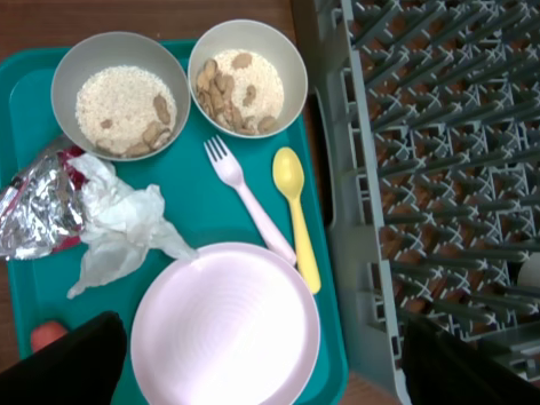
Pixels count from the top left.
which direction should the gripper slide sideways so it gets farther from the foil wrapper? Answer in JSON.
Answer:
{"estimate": "right"}
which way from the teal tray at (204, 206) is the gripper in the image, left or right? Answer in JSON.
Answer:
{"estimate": "right"}
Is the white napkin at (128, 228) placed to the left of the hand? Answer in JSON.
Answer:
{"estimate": true}
